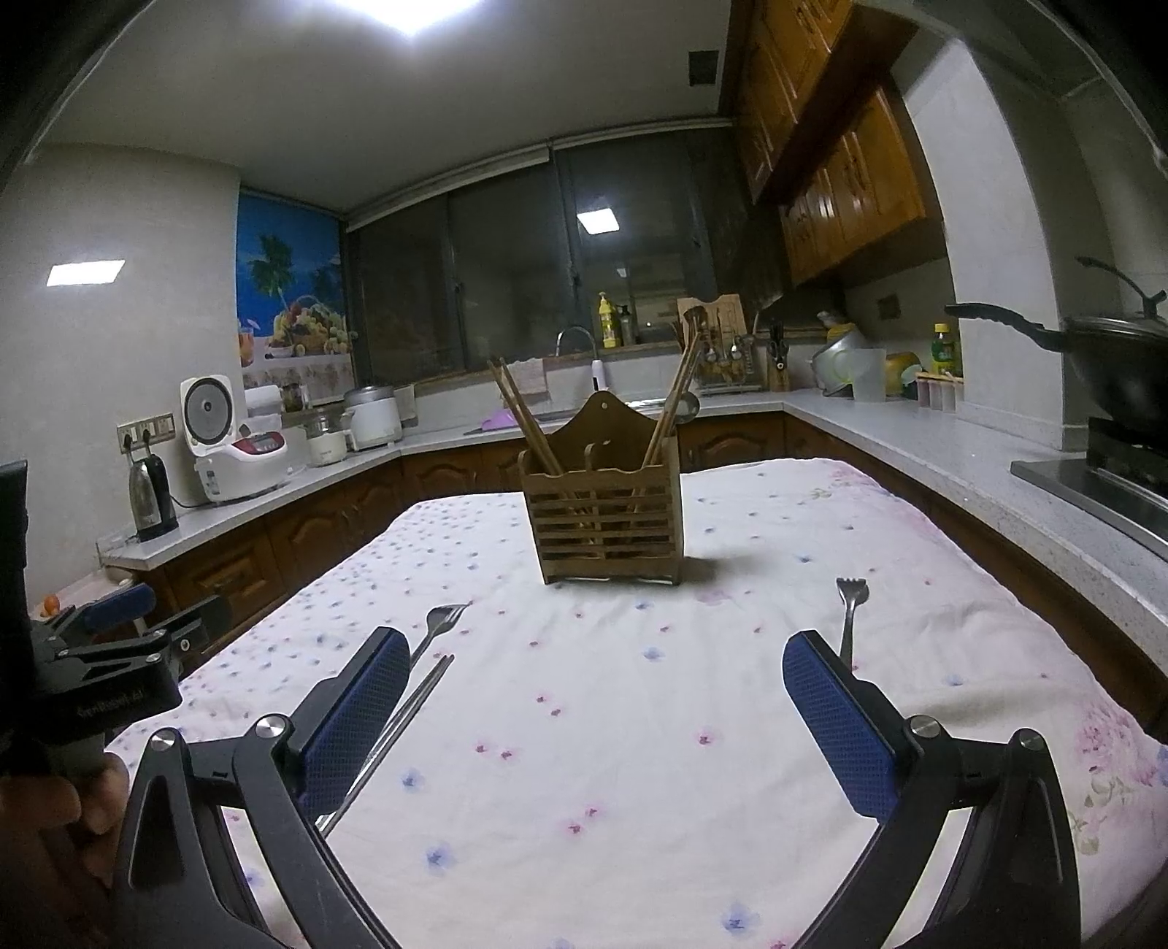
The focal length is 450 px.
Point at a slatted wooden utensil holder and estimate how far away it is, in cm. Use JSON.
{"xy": [606, 518], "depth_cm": 42.8}
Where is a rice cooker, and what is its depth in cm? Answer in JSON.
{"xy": [237, 466], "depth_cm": 103.3}
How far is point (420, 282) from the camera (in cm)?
218.8
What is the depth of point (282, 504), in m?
1.067
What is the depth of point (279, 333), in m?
1.717
